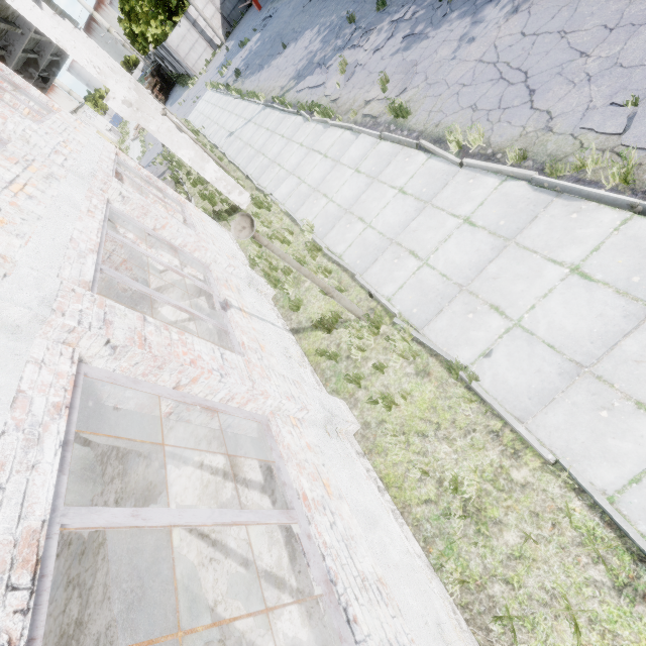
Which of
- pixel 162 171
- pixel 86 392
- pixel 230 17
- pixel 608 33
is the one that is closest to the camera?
pixel 86 392

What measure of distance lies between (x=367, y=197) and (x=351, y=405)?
5031mm

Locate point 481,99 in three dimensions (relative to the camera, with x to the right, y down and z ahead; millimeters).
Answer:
(3357, -4721, 6820)

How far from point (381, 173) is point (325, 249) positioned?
2353 mm

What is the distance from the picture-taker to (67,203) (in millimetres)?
4473

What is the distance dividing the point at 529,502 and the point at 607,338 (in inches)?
84.3

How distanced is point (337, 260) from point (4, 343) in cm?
592

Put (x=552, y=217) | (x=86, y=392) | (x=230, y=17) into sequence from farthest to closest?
1. (x=230, y=17)
2. (x=552, y=217)
3. (x=86, y=392)

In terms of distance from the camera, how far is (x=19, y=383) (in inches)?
82.4

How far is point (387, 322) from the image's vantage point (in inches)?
227

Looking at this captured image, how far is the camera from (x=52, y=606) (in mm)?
6785

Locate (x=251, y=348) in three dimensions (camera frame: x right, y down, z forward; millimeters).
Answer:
(-1143, 413, 5188)

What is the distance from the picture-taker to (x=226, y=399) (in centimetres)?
370

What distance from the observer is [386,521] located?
405 centimetres

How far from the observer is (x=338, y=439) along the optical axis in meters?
4.90

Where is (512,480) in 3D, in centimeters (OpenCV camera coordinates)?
(227, 189, 387)

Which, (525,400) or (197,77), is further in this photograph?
(197,77)

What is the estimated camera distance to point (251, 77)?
19938 mm

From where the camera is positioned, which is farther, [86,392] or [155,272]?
[155,272]

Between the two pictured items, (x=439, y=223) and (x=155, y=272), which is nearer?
(x=439, y=223)

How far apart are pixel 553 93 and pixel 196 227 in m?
8.37

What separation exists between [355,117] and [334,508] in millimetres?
10449

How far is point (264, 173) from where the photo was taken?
489 inches
